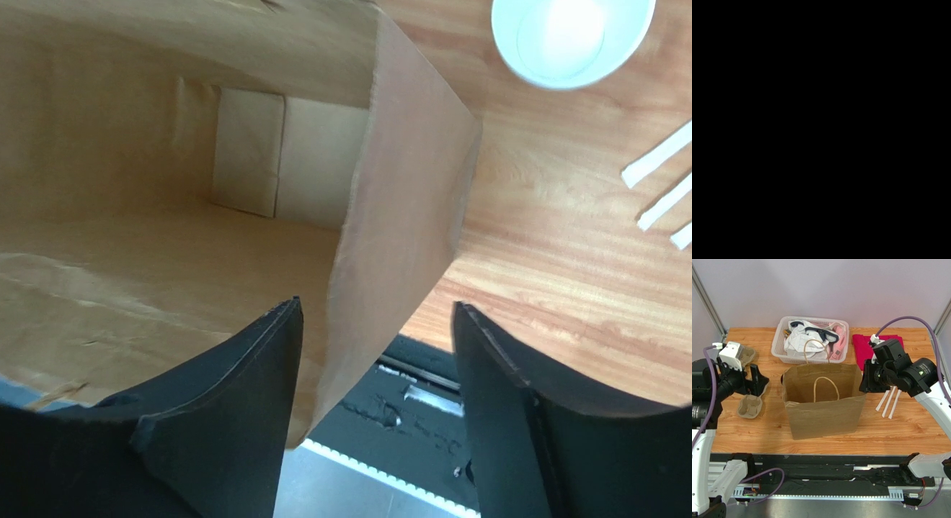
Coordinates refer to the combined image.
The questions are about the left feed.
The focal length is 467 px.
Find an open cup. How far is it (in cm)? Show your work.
Pixel: (572, 37)
Edges: (496, 45), (639, 45)
Size in pixels = 639 − 496 = 143 px
Actual size ≈ 7.9 cm
Distance from the camera = focal length × actual size ÷ size in pixels = 467 × 7.9 ÷ 143 = 25.8 cm
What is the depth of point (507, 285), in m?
0.417
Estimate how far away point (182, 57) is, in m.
0.329
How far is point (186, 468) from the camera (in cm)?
6.4
